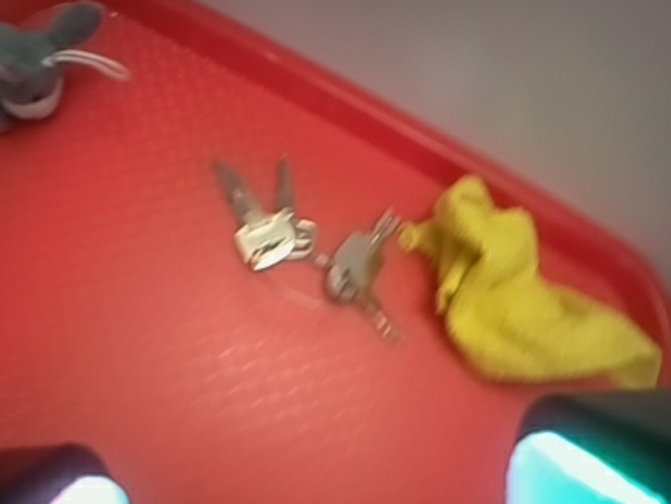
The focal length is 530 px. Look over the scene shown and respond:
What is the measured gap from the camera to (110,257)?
239 millimetres

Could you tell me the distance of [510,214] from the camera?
0.792 ft

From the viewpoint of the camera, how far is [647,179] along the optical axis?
0.266m

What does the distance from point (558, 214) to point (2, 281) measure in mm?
278

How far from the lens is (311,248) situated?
25.8 centimetres

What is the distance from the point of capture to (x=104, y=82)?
0.270 m

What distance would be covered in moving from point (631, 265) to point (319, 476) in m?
0.202

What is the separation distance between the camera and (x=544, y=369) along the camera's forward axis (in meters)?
0.224

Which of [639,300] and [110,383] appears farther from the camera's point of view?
[639,300]

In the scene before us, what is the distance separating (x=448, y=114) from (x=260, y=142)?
10.0cm

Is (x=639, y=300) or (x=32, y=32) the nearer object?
(x=32, y=32)

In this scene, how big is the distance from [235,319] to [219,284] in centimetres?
1.8

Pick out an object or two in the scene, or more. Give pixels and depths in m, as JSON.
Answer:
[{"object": "silver keys", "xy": [303, 238], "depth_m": 0.260}, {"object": "yellow cloth", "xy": [520, 294], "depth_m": 0.239}]

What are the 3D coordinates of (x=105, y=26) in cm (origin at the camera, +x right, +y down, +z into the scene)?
(-12.3, -12.2, 28.2)

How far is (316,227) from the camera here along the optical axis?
0.265 m

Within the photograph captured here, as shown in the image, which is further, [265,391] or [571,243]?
[571,243]

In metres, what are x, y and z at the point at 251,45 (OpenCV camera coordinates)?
(-0.044, -0.109, 0.281)

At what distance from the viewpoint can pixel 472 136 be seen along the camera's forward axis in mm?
285
